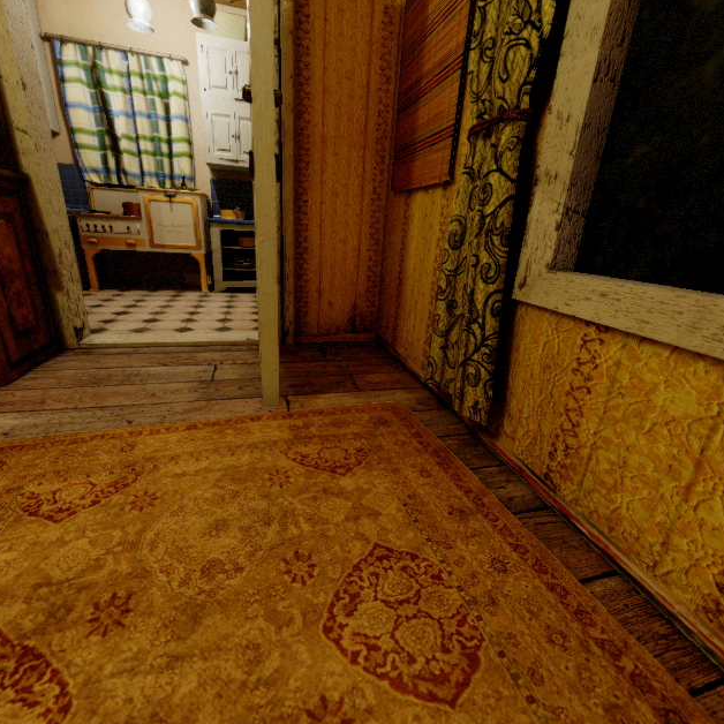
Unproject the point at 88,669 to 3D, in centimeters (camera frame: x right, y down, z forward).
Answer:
(-49, 56, 66)

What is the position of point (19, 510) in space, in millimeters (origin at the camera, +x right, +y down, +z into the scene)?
(-936, 405, 1007)

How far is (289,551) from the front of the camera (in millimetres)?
931

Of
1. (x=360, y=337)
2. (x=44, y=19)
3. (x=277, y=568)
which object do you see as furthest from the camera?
(x=44, y=19)

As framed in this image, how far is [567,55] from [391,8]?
5.52 ft

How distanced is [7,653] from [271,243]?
127cm

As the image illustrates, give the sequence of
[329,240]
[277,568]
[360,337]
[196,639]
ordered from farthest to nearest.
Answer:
1. [360,337]
2. [329,240]
3. [277,568]
4. [196,639]

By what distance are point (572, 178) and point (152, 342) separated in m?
2.38

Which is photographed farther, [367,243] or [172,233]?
[172,233]

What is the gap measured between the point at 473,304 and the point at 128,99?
15.3 feet

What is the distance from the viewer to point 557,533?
3.49 feet

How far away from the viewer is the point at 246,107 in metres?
3.88

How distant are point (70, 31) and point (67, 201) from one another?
5.22 feet

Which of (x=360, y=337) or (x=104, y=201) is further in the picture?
(x=104, y=201)

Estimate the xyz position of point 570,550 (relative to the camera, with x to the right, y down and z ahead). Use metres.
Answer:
(0.57, 0.52, 1.01)

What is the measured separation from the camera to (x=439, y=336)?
1587mm

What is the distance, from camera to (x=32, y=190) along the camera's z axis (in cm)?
196

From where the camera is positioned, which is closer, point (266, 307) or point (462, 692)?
point (462, 692)

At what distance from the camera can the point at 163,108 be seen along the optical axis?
13.3ft

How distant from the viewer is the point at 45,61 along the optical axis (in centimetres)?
368

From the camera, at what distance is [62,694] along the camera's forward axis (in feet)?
2.06

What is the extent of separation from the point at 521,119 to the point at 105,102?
455 cm

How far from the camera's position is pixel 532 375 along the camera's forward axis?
48.4 inches
